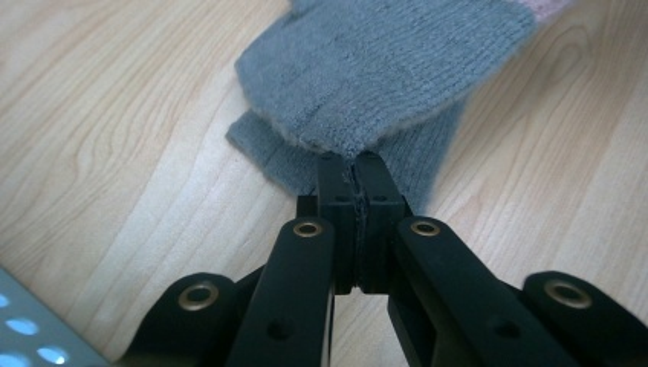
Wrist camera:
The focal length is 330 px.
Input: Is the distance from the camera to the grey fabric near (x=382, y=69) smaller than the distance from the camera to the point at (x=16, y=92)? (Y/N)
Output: Y
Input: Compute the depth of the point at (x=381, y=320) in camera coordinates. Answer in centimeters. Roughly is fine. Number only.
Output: 13
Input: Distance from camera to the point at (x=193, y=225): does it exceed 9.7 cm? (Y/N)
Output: Y
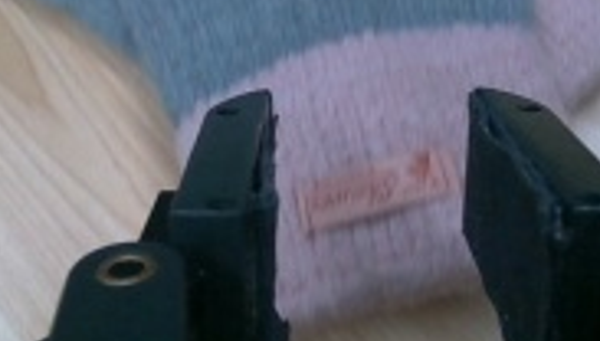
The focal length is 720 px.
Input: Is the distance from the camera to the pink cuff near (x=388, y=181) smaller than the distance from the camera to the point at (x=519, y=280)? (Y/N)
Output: N
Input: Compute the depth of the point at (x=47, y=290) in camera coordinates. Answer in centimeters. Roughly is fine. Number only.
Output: 17
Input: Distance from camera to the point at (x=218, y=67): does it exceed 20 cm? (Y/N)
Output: N
